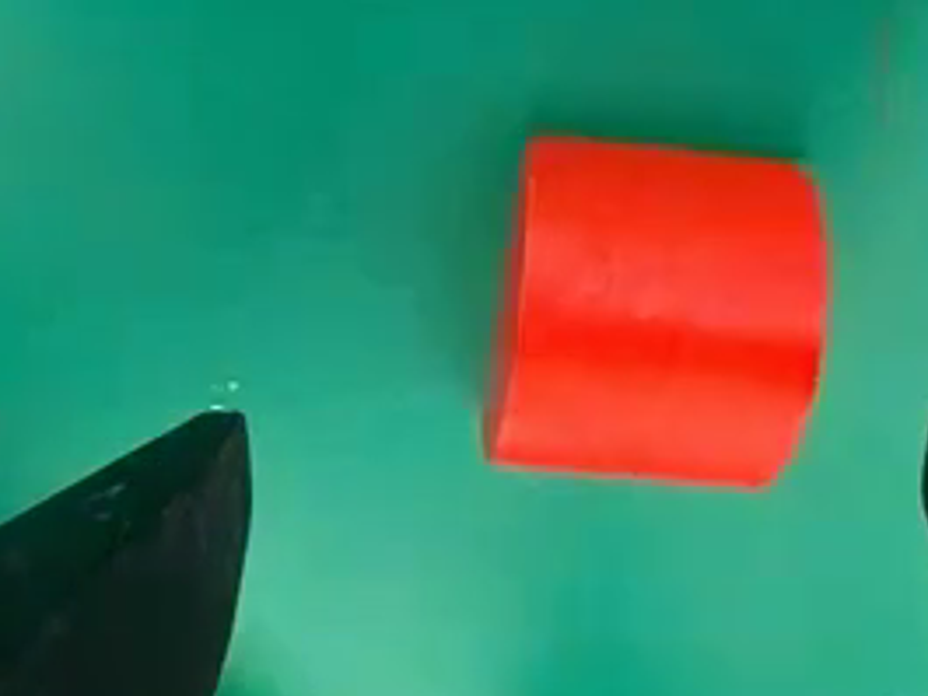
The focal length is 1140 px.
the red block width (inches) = 1.2
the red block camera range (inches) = 4.1
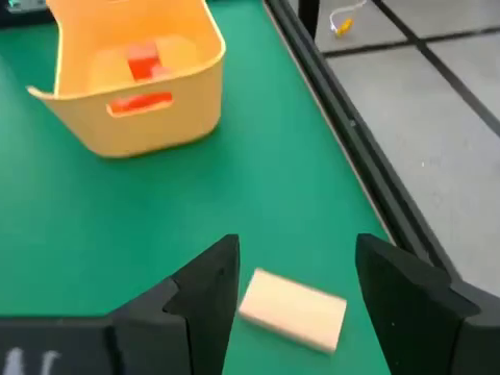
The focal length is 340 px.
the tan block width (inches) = 1.3
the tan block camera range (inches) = 8.0
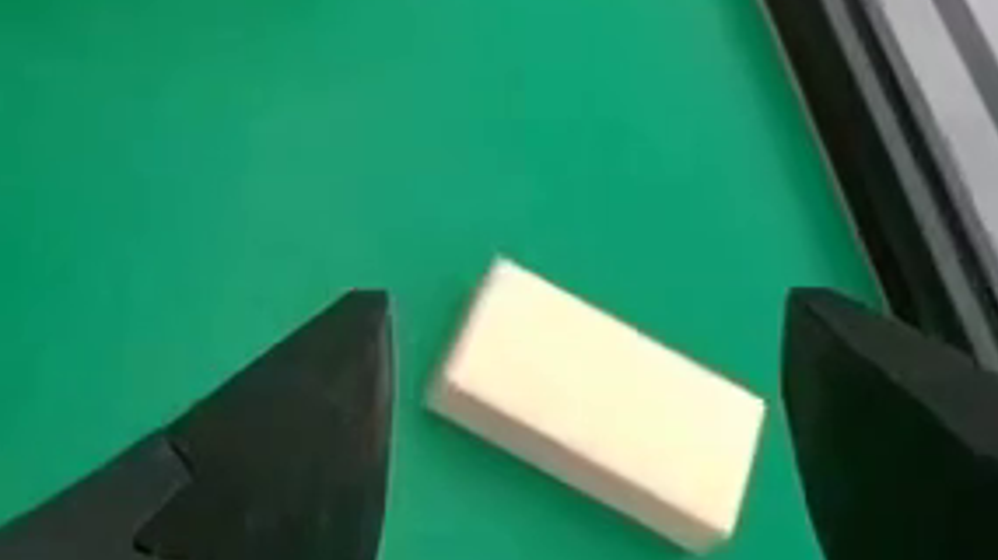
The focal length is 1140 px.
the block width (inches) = 1.3
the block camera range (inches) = 8.4
